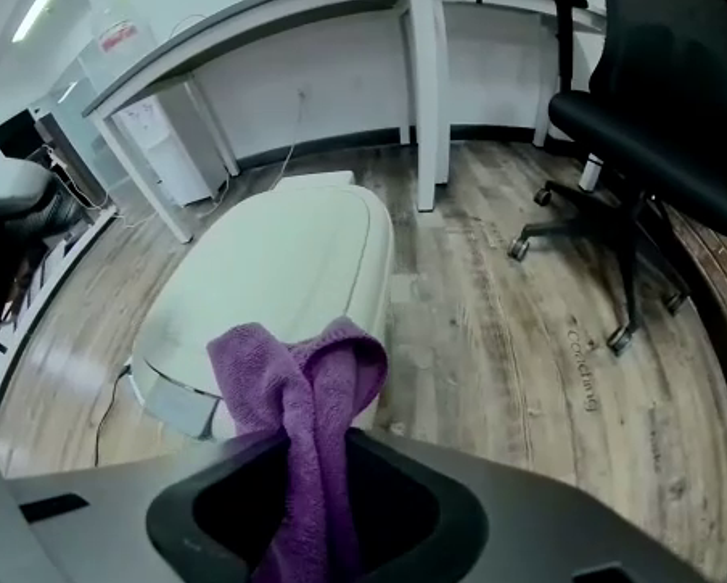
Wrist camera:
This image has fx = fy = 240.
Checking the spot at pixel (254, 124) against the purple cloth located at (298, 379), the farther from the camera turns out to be the spot at pixel (254, 124).
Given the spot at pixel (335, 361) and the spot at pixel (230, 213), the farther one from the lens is the spot at pixel (230, 213).
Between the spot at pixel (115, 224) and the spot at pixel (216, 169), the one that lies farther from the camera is the spot at pixel (115, 224).
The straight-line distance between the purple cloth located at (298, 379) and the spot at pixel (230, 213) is 0.25 m.
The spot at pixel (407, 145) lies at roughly 1.33 m from the camera.
